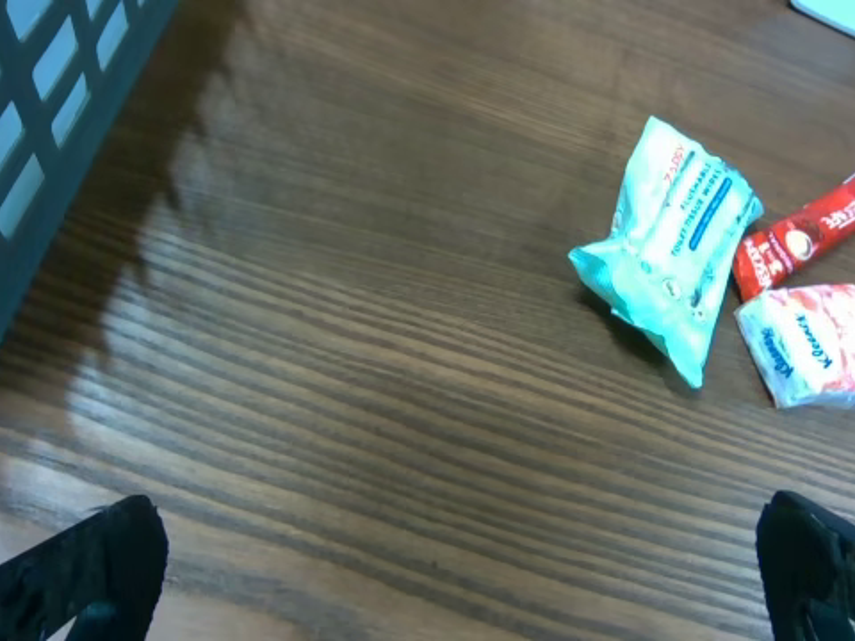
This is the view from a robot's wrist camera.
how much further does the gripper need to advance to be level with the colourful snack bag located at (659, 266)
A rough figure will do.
approx. 0.17 metres

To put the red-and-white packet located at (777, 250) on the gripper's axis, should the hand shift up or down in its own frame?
down

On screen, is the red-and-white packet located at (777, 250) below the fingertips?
no

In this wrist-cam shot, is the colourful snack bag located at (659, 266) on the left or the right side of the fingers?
right

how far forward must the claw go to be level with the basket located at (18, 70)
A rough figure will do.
approx. 0.10 metres

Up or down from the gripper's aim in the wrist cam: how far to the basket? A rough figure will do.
0.07 metres up

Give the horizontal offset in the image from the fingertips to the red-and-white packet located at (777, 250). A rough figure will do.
0.17 metres right

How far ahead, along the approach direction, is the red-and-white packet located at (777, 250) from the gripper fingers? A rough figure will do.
approx. 0.22 metres

